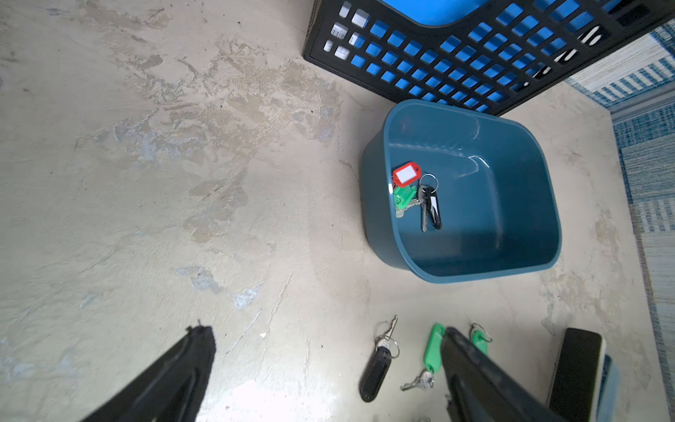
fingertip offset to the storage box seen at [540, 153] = 26.6 cm right, then 0.8 cm up, then 22.6 cm forward.
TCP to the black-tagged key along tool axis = 7.5 cm.
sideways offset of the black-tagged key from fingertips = 4.8 cm right.
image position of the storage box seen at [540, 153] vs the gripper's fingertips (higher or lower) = Higher.
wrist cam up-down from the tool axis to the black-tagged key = 15.2 cm down.
